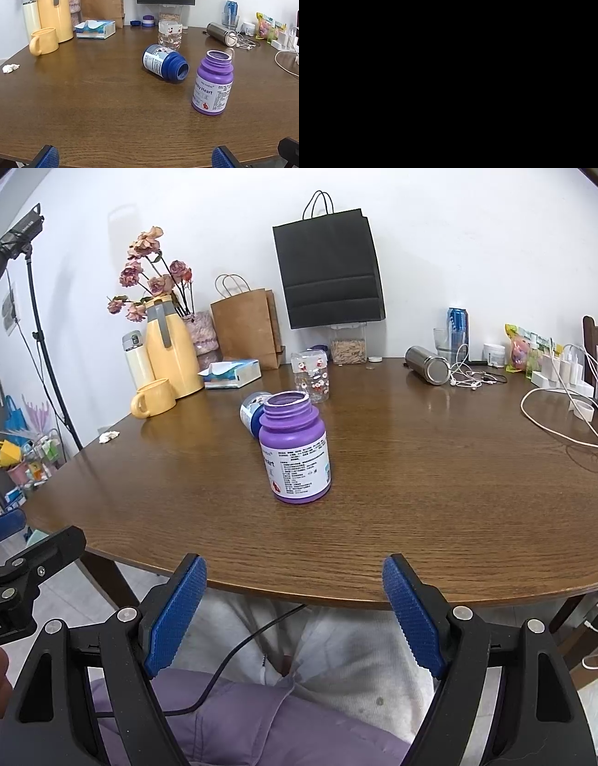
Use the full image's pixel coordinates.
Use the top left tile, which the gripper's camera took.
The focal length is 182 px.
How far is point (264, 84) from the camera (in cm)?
36.9
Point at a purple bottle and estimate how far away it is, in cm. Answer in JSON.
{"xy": [214, 83], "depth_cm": 25.5}
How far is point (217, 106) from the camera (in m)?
0.276
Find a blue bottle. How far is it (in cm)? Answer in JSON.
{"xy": [165, 64], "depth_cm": 35.6}
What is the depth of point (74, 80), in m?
0.398
